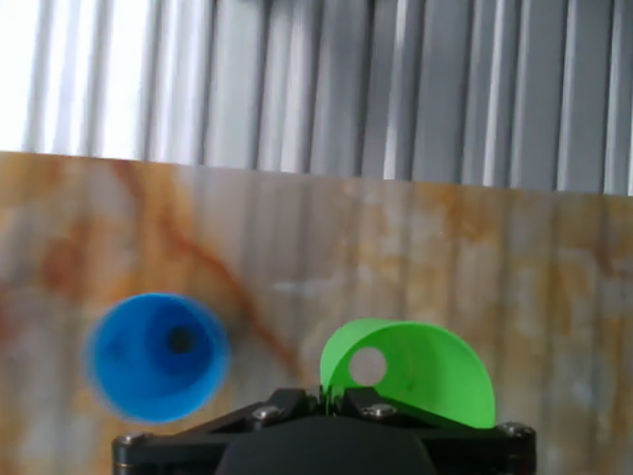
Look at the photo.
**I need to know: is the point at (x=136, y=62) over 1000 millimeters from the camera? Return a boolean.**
False

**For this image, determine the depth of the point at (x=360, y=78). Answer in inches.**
18.1 inches

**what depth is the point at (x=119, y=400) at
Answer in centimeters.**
35.8 centimeters

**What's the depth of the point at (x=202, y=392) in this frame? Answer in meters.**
0.372 meters

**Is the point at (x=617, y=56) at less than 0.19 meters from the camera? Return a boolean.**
False

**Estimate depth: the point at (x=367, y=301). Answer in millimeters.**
453 millimeters

